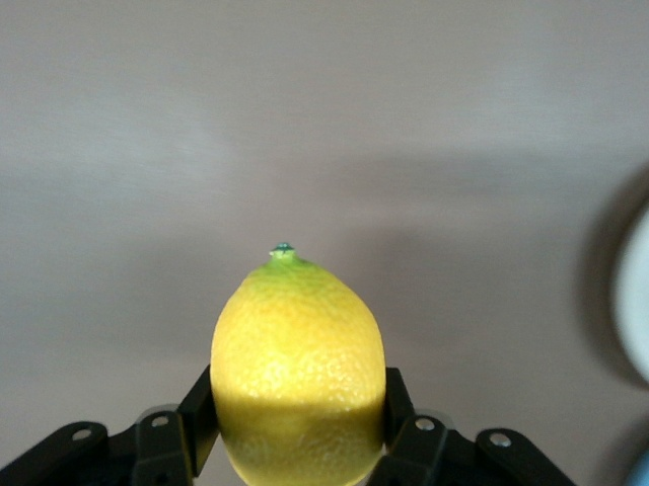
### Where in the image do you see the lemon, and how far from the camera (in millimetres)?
(299, 370), 117 millimetres

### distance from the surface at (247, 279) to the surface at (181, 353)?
175 millimetres.

